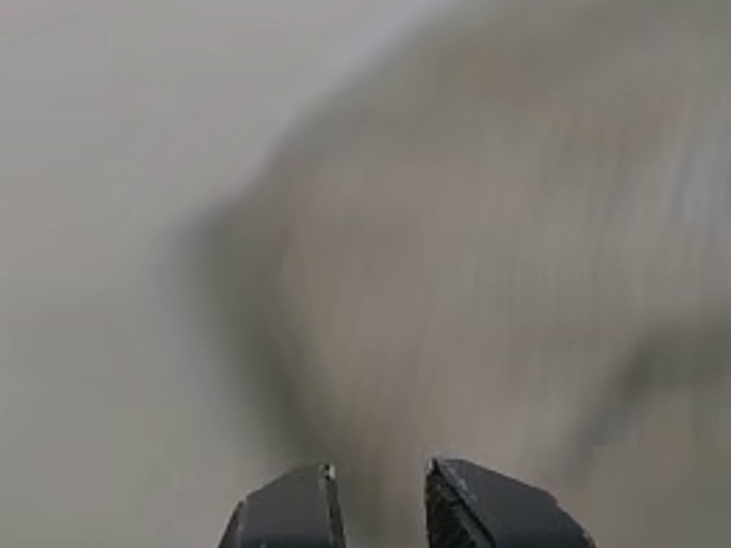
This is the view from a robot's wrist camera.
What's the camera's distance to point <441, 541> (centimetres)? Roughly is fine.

9

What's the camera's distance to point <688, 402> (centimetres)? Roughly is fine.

22

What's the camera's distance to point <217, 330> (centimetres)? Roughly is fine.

23

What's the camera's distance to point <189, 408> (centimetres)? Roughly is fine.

21

